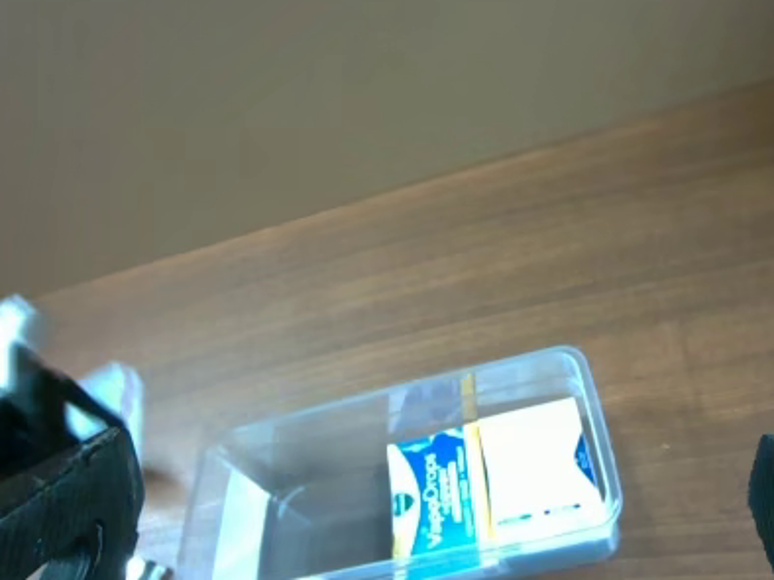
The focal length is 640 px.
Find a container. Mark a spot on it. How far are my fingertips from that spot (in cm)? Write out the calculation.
Where the fingertips would meet: pixel (460, 462), depth ≈ 9.5 cm
Container: pixel (291, 512), depth ≈ 55.9 cm
Forward = object depth - fingertip depth = 55.9 - 9.5 = 46.4 cm
Right of the fingertips ≈ -14.9 cm
Down from the fingertips ≈ 21.6 cm
Distance = sqrt(forward^2 + right^2 + down^2) = sqrt(46.4^2 + (-14.9)^2 + 21.6^2) = 53.3 cm
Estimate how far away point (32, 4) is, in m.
0.623
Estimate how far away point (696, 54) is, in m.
0.704
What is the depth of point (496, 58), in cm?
69.4
